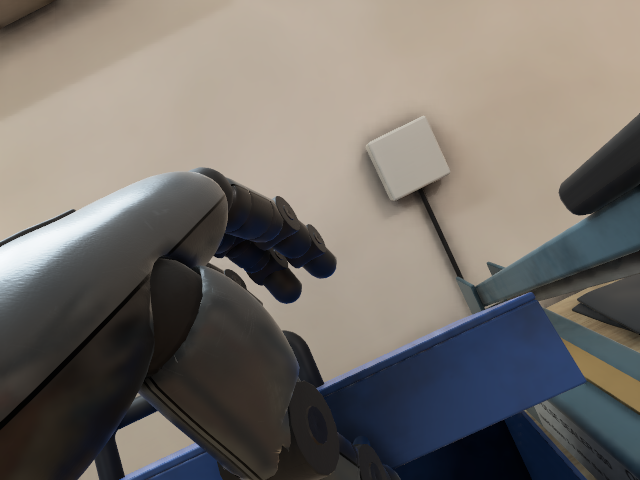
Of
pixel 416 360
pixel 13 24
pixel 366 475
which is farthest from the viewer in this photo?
pixel 13 24

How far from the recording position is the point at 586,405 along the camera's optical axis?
12.22 inches

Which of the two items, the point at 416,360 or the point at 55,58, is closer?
the point at 416,360

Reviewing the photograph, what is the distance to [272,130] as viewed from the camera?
0.583 meters

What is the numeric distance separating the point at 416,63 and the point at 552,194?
10.56 inches

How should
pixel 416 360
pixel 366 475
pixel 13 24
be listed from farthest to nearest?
pixel 13 24, pixel 416 360, pixel 366 475

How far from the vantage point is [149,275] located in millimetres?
80

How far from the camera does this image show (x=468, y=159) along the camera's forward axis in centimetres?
59.5

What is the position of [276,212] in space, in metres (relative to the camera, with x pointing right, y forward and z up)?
(-0.017, 0.165, 0.011)

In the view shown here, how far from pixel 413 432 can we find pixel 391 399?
0.013 m

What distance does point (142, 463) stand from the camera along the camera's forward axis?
62.8 centimetres

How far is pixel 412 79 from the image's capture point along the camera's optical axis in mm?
581

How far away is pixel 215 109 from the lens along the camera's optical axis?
1.897 feet

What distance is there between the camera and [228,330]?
0.280ft

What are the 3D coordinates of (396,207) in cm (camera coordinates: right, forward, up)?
(10.9, 59.9, 4.6)

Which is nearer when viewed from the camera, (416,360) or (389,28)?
(416,360)

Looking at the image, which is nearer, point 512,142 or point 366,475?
point 366,475

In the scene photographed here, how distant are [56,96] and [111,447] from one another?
0.499 meters

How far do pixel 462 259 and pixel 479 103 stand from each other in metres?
0.220

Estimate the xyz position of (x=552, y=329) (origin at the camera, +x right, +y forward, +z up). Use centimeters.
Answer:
(8.2, 14.9, -3.2)

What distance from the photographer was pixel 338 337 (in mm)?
616

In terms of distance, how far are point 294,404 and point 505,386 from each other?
8.6 cm

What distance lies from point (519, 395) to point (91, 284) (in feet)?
0.459
